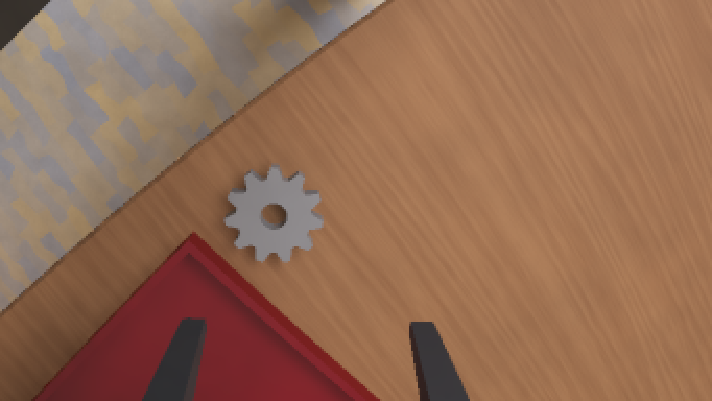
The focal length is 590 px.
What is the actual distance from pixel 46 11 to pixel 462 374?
93.2 cm

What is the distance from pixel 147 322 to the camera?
10.92 inches

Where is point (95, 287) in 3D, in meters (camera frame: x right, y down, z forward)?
(-0.131, 0.043, 0.274)

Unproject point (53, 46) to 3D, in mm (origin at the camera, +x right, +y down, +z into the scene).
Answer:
(-521, -272, 904)

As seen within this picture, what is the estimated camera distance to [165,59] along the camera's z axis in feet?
3.056

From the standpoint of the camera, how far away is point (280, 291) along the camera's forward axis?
0.283m

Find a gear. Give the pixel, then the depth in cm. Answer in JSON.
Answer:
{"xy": [278, 195], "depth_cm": 26.2}

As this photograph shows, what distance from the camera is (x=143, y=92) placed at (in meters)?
0.941

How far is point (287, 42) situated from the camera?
0.945 m

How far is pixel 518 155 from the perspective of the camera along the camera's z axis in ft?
0.906

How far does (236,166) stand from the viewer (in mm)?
265

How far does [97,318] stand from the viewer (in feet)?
0.911
